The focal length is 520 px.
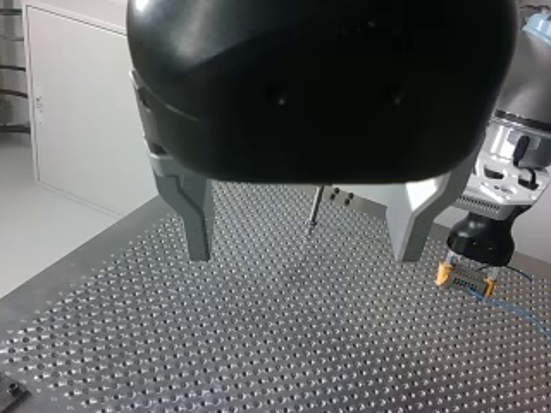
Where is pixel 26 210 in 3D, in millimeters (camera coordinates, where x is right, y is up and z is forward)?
(-940, -16, 1968)

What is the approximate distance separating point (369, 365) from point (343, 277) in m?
0.17

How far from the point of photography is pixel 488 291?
0.63m

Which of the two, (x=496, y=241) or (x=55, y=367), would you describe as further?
(x=496, y=241)

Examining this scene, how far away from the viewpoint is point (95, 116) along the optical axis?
1.79 metres

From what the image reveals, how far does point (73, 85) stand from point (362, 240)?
1291mm

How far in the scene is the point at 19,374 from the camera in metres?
0.54

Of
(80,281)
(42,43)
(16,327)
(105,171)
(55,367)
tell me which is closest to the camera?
(55,367)

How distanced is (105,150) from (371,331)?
4.585 feet

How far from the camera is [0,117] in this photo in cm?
238.2

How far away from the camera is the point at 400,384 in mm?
624

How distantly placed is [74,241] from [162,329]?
4.448 feet

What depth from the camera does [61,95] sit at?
5.926 ft

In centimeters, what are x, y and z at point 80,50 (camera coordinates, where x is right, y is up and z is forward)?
(-62.8, 50.0, 169.3)

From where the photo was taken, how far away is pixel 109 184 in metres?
1.90

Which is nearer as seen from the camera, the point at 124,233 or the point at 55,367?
the point at 55,367

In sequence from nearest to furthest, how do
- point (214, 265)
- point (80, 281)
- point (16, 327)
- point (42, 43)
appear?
point (16, 327) < point (80, 281) < point (214, 265) < point (42, 43)

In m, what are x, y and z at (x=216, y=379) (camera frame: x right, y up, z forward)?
(-0.066, -0.193, 0.578)

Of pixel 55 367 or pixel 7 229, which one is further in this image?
pixel 7 229

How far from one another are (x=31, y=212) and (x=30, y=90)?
1.472ft

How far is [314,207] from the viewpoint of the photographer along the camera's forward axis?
35.23 inches

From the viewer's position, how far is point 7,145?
236.2cm

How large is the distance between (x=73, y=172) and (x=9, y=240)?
1.081ft
